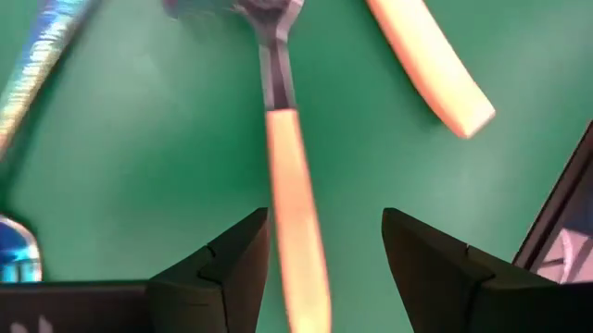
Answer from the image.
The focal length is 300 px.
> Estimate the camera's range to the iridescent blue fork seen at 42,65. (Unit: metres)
Approximately 0.098 meters.
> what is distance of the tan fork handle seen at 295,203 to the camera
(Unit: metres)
Approximately 0.113 meters.
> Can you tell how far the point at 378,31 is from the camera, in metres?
Approximately 0.122 meters.
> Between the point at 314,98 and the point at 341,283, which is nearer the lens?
The point at 314,98.
